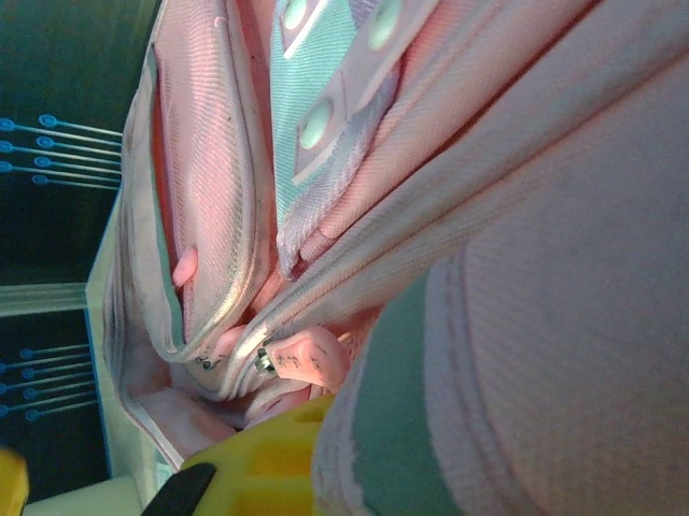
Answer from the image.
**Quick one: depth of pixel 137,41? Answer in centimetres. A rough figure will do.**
45cm

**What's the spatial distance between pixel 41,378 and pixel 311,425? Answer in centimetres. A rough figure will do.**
85cm

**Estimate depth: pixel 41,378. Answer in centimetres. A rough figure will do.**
72cm

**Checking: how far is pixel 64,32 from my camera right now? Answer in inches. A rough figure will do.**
16in

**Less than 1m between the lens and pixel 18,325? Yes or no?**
yes

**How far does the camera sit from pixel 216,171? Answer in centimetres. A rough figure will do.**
18cm

